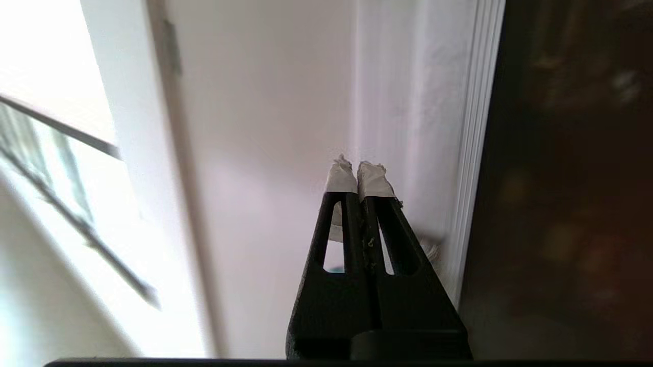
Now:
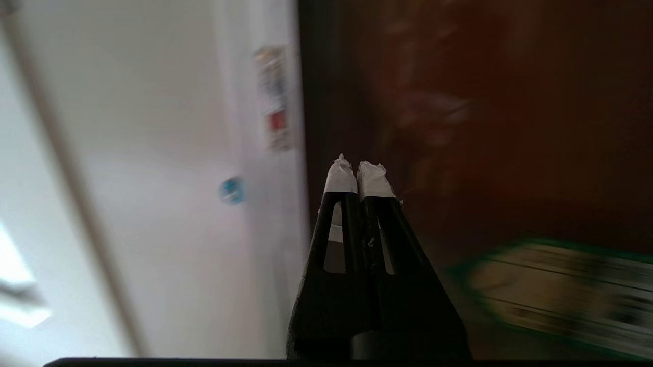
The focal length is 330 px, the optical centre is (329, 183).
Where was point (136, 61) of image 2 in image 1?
[242, 121]
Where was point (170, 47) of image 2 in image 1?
[275, 113]
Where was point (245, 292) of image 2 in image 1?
hidden
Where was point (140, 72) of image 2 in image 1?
[243, 131]
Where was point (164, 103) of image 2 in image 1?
[261, 166]
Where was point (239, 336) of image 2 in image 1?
out of view
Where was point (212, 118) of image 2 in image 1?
[308, 191]
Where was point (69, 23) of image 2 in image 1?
[190, 77]
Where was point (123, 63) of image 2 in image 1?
[229, 121]
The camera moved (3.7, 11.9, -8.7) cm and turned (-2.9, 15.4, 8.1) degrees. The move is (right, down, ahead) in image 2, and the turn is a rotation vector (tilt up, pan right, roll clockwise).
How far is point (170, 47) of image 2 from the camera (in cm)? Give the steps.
In image 1: (275, 113)
Lens distortion: small
Corrected for the turn = (275, 113) rotated by (2.9, -15.4, -8.1) degrees = (164, 104)
Shift in y = 104 - 47 = 57 px
Pixels from centre = 104 - 183 = -79 px
Depth = (focal length * move down - pixels from centre * move ahead) / shift = (330 * 11.9 - (-79) * (-8.7)) / 57 = (3927 - 687.3) / 57 = 3239.7 / 57 = 56.8 cm
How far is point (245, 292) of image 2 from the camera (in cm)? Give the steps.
In image 1: hidden, so can't triangulate
Depth by eye ~ 76.9 cm
